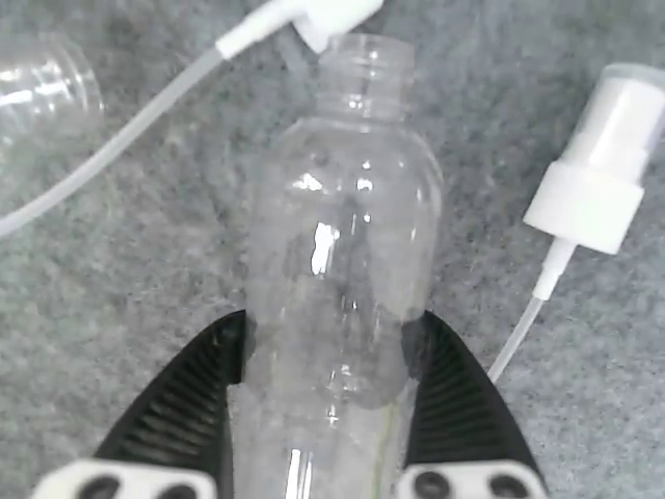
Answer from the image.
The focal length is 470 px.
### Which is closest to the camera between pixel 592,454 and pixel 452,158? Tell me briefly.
Measured from the camera, the closer of pixel 592,454 and pixel 452,158 is pixel 452,158.

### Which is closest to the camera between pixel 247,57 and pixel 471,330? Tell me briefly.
Measured from the camera, the closer of pixel 247,57 and pixel 471,330 is pixel 247,57.

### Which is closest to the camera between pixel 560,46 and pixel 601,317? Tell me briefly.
Measured from the camera, the closer of pixel 560,46 and pixel 601,317 is pixel 560,46.

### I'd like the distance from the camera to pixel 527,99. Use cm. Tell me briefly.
The depth of pixel 527,99 is 11.1 cm.

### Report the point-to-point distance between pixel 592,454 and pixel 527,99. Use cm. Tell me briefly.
Straight-line distance, pixel 592,454 to pixel 527,99: 11.5 cm.

